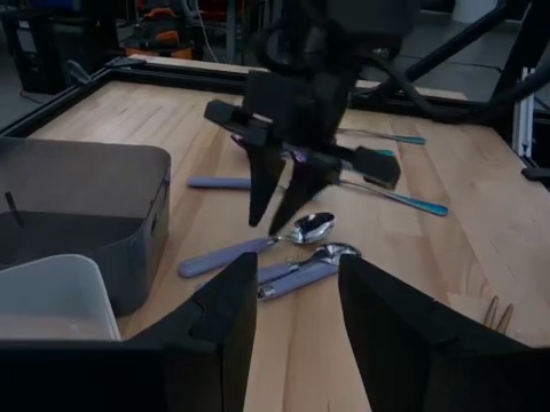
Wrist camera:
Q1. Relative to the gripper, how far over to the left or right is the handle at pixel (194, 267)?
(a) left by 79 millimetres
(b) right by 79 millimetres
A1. (a)

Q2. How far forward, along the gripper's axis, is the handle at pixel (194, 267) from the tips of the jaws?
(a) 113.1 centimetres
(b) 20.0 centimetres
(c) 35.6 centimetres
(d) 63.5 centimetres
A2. (b)

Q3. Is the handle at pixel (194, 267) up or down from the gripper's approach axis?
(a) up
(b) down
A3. (b)

